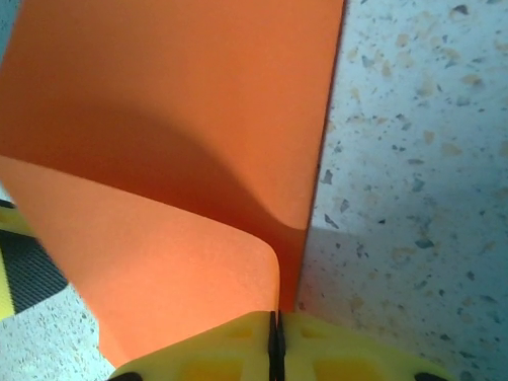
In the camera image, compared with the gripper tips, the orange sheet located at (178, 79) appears higher.
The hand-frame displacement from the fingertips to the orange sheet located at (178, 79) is 2.6 cm to the left, 5.1 cm up and 3.8 cm forward.
